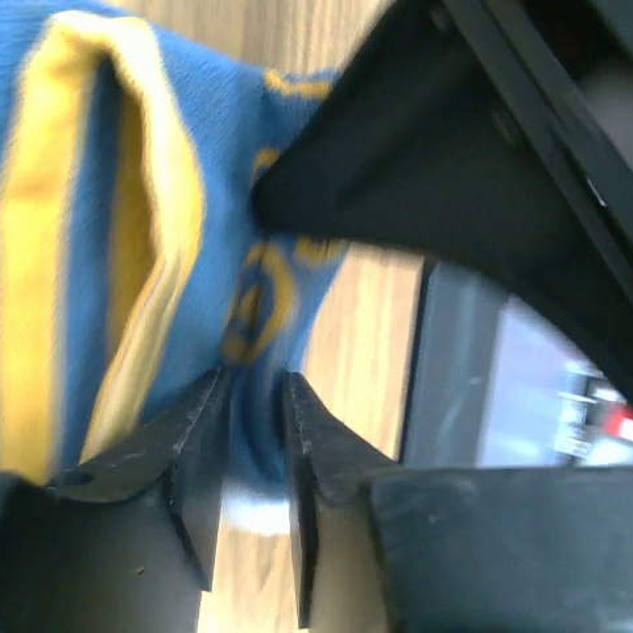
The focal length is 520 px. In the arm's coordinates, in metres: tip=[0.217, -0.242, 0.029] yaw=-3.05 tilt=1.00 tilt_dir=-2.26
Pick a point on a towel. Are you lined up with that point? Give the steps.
Towel: pixel (61, 257)
Going straight down, the gripper lands at: (253, 380)
Gap right in the image ≈ -0.048 m
Gap up in the image ≈ 0.039 m
Image right, in the arm's axes = (cos(yaw), sin(yaw)) = (cos(-3.05), sin(-3.05)) = (-0.996, -0.091)
Image up, in the arm's axes = (-sin(yaw), cos(yaw)) = (0.091, -0.996)
Move = gap right · image right + gap up · image up = -0.048 · (-0.996, -0.091) + 0.039 · (0.091, -0.996) = (0.051, -0.034) m
New position = tip + move = (0.217, -0.242) + (0.051, -0.034) = (0.268, -0.276) m
Length of the move = √(0.051² + (-0.034)²) = 0.061 m
Lined up (within 0.02 m)? 0.061 ≥ 0.02, so no
